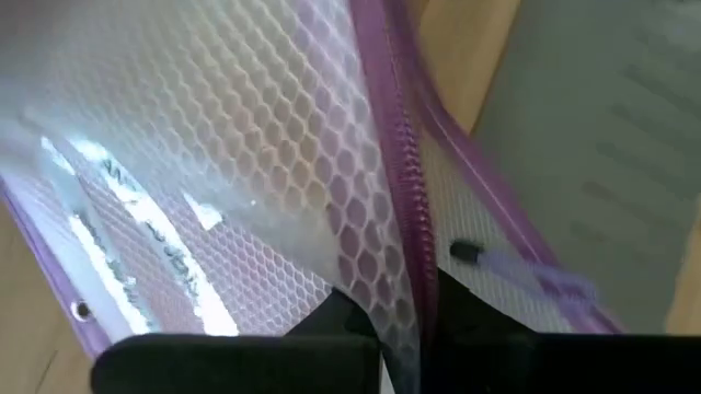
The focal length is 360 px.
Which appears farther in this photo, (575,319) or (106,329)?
(575,319)

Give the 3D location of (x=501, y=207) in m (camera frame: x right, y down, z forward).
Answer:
(0.098, 0.005, 0.234)

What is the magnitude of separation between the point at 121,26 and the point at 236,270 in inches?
5.57

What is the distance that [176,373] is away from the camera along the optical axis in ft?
0.117

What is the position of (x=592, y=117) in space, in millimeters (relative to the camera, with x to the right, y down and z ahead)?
(170, -59, 249)

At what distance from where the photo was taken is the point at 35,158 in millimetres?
180

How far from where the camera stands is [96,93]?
18.0cm

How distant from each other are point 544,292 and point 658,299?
9.3cm

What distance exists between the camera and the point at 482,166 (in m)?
0.233

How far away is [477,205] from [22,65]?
263mm

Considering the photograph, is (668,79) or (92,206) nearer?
(92,206)

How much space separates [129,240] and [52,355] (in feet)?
0.228

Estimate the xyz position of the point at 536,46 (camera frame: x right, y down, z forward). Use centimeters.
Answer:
(12.6, -10.6, 24.2)

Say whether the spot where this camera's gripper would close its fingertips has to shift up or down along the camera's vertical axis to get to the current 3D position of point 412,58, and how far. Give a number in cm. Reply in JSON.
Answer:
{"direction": "up", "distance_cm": 10.8}

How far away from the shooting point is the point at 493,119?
234 mm

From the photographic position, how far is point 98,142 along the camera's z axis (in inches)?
7.09

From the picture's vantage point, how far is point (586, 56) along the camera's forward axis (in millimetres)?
249

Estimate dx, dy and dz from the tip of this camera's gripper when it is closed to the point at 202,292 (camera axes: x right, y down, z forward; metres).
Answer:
(-0.090, 0.030, 0.078)

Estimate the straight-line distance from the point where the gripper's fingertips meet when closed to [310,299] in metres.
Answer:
0.081

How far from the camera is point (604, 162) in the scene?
251mm

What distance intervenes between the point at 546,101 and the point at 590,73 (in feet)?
0.141

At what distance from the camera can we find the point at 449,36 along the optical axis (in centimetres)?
22.9

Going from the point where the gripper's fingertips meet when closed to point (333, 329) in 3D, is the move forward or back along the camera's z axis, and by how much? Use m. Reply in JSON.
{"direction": "back", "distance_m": 0.051}

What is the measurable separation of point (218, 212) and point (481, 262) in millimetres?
164

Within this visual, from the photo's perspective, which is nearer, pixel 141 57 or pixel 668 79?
pixel 141 57
